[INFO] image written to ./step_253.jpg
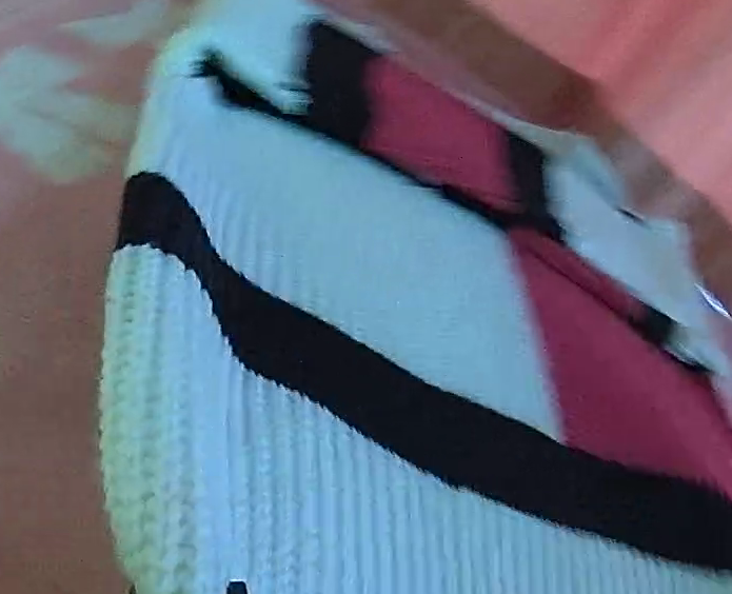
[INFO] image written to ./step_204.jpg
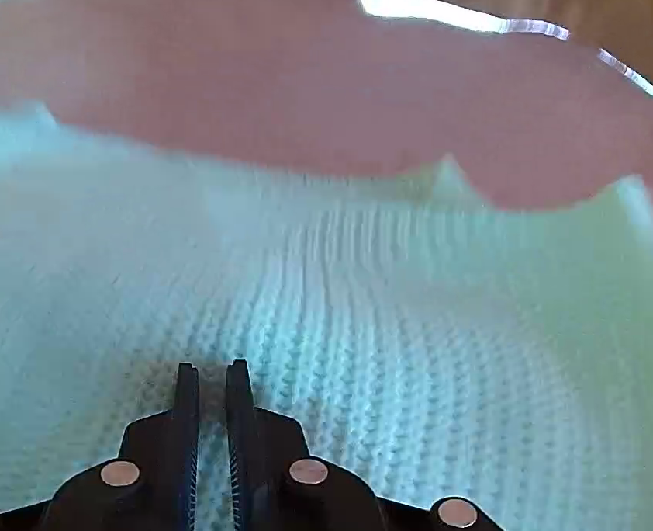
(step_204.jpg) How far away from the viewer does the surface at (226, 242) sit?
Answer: 0.172 m.
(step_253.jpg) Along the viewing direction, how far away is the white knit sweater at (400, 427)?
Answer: 0.229 m.
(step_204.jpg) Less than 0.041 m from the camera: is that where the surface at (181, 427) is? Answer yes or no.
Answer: No.
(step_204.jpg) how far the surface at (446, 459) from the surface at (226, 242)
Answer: 0.106 m.
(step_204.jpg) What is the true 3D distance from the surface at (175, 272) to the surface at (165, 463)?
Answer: 0.090 m.
